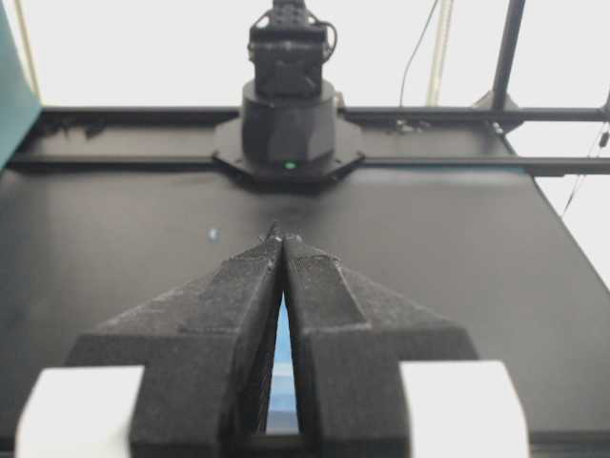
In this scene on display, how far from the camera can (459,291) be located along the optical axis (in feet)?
0.40

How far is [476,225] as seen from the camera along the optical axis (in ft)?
2.46

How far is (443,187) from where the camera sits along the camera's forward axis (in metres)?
0.84

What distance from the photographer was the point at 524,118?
106.2 cm

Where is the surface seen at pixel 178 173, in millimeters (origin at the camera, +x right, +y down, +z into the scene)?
(-166, -75, 871)

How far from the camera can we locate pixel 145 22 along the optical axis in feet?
4.19

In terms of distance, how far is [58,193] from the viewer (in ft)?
2.68

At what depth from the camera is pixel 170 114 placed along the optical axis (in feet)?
3.44

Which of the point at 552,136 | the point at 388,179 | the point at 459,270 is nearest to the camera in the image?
the point at 459,270

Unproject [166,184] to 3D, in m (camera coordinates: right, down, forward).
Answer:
(-0.177, -0.056, 0.840)

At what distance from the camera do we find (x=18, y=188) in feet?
2.72

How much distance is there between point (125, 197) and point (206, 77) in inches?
24.04

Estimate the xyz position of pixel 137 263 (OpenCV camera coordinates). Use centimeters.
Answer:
(-3.6, 0.9, 14.0)

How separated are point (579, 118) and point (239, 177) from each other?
0.63 m

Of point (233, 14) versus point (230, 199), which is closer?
point (230, 199)

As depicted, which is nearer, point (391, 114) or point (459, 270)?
point (459, 270)

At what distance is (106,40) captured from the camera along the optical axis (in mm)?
1303

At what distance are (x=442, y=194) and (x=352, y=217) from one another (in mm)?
143

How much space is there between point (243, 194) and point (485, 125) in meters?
0.48

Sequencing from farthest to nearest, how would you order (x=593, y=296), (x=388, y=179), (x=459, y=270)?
(x=388, y=179) → (x=593, y=296) → (x=459, y=270)

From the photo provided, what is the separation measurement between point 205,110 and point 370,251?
489 mm

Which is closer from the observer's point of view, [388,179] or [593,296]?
[593,296]

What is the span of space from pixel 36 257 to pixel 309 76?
0.41 meters
